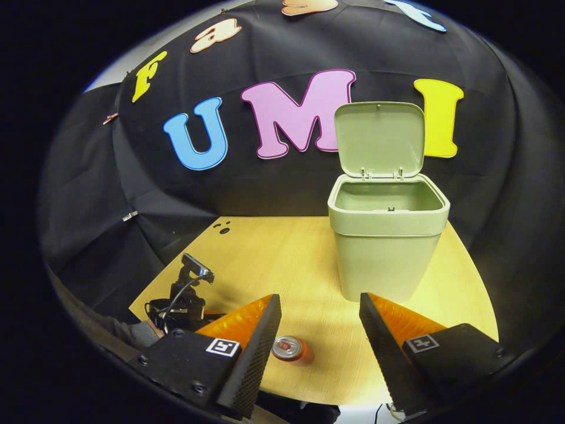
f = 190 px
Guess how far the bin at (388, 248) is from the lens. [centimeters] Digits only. 25.4
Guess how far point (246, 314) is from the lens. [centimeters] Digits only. 11.1
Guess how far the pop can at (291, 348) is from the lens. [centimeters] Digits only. 21.6
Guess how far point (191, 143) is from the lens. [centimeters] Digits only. 63.5
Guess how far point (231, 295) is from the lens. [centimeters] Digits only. 48.0
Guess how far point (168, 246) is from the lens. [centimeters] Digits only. 92.5
